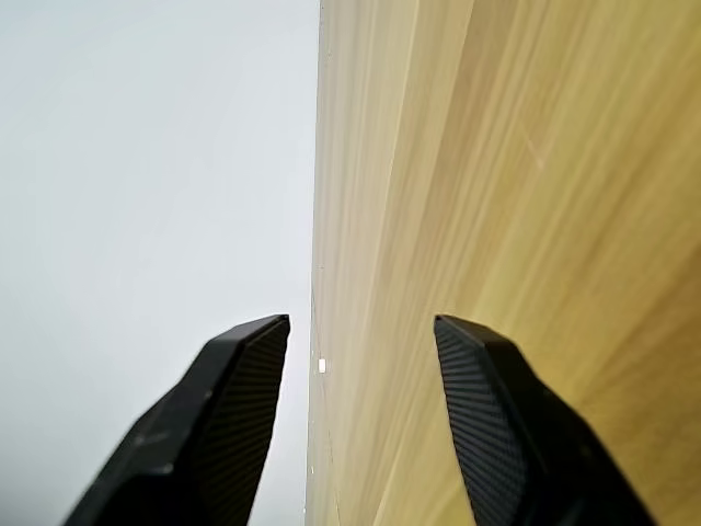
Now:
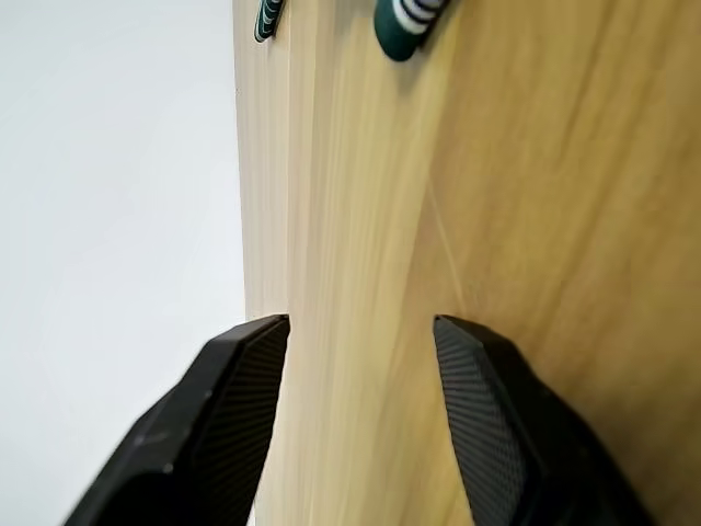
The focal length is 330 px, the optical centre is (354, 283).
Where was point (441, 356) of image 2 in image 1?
on the gripper
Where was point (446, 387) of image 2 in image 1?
on the gripper
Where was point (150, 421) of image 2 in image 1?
on the gripper
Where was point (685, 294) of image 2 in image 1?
out of view
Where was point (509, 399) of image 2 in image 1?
on the gripper
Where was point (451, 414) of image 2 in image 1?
on the gripper
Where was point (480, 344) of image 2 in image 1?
on the gripper
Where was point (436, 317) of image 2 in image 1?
on the gripper
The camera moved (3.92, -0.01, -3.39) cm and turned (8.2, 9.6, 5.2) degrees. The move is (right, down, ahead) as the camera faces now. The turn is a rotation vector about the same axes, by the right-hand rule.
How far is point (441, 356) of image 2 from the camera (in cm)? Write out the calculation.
Match in image 1: it moves with the camera, so can't triangulate
Depth by eye ≈ 10.0 cm
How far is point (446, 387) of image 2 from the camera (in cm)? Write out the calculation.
Match in image 1: it moves with the camera, so can't triangulate
Depth by eye ≈ 9.4 cm
